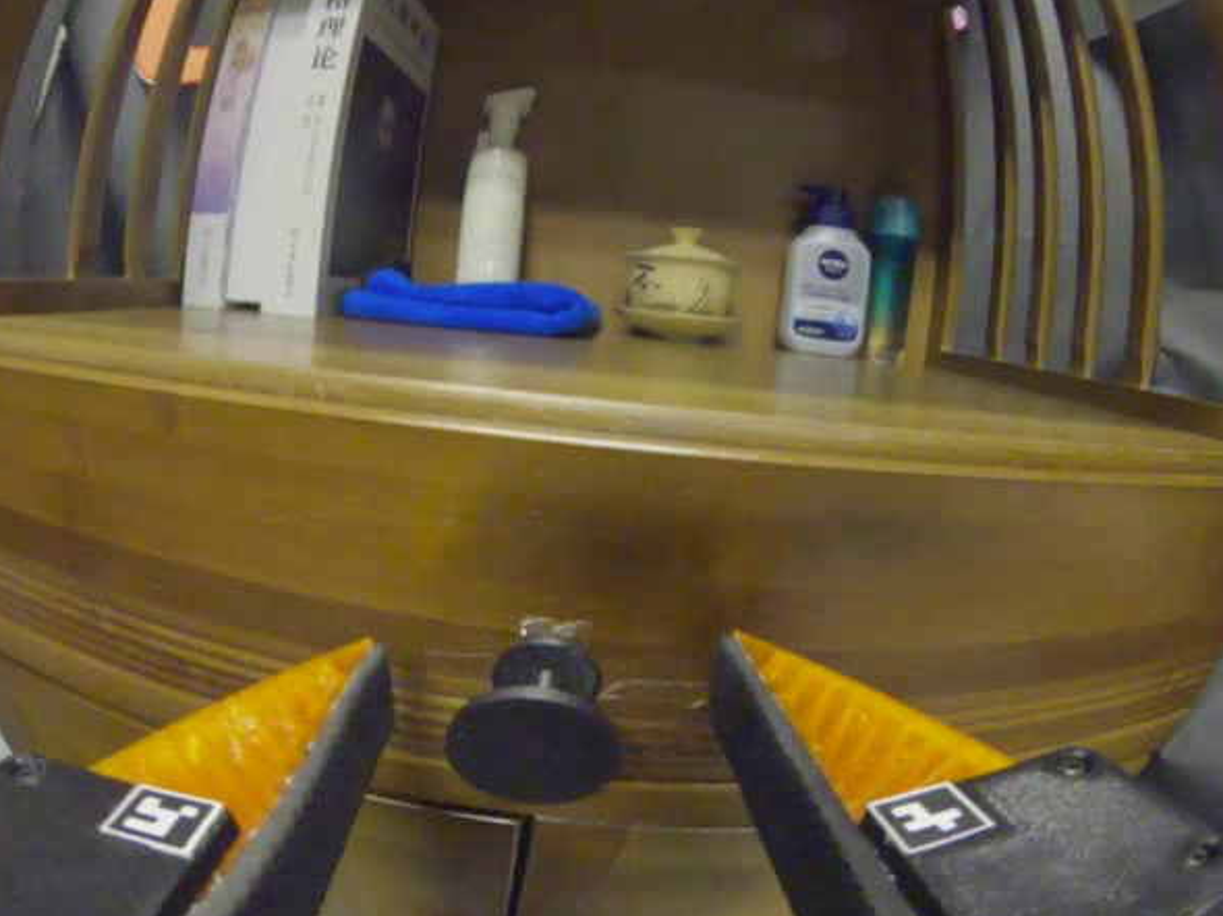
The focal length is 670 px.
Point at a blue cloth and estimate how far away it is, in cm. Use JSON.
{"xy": [473, 307], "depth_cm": 35.9}
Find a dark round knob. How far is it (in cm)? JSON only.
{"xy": [529, 742], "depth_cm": 11.3}
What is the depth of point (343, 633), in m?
0.155
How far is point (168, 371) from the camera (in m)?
0.156
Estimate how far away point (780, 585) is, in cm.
14.6
